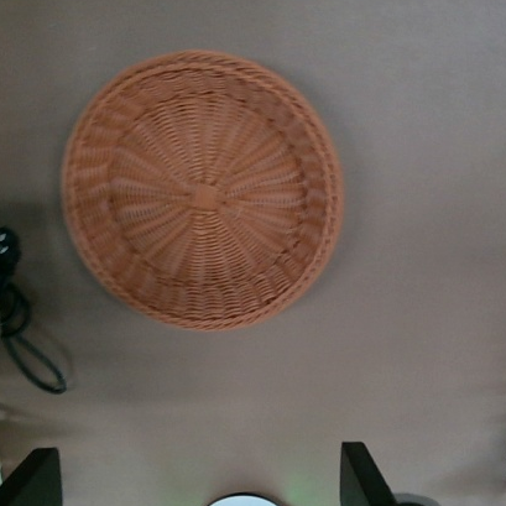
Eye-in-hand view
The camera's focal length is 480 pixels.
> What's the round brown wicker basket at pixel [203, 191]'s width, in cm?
Somewhere near 29.0 centimetres.
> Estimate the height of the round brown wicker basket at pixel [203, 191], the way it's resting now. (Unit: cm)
It's 5.6 centimetres tall.
